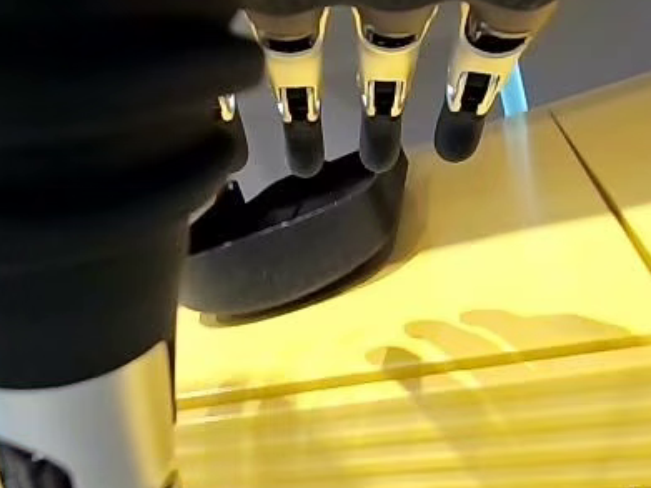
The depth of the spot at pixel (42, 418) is 6.6 cm.
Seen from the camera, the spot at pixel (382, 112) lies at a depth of 16.9 cm.
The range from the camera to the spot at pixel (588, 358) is 14.6 cm.
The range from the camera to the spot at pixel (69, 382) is 6.3 cm.
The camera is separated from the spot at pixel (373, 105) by 16.8 cm.
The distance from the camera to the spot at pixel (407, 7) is 8.6 cm.
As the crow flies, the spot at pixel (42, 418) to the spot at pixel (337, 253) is 18.7 cm.
